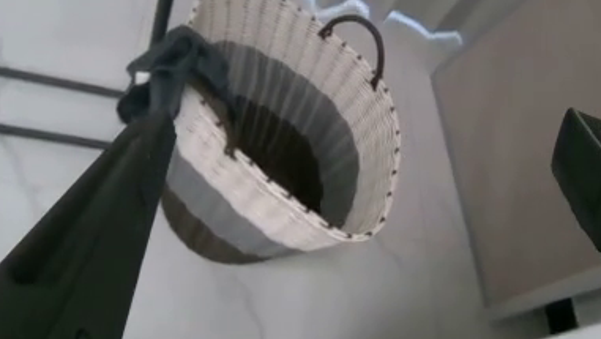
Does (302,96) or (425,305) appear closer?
(302,96)

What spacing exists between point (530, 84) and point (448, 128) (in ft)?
1.00

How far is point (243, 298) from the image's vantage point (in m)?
1.11

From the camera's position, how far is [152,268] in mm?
1067

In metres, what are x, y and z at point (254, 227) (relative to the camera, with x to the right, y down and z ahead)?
(-0.075, 0.097, 0.865)

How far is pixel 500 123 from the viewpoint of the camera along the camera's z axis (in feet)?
4.50

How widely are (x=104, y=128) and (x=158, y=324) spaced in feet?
1.47

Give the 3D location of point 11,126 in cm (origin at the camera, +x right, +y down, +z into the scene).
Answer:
(-60.4, -9.1, 109.0)

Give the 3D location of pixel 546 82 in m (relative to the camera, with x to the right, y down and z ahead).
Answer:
(0.631, -0.222, 1.257)

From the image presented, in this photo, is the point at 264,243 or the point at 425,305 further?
the point at 425,305

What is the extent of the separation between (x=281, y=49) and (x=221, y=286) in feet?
1.68

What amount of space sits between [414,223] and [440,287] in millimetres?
179

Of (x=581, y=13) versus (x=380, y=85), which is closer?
(x=380, y=85)

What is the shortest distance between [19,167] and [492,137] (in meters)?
1.16

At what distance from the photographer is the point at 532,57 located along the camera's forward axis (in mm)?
1316

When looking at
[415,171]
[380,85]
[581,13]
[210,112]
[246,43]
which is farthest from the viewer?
[415,171]

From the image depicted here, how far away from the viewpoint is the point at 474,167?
1.43 metres

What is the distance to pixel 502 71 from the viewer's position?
140.5 cm

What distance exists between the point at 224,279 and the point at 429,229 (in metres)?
0.58

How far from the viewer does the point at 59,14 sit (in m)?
1.25

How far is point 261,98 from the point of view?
1.13 meters

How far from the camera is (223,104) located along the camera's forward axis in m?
0.74

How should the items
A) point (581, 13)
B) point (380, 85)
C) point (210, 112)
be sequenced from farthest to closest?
point (581, 13)
point (380, 85)
point (210, 112)
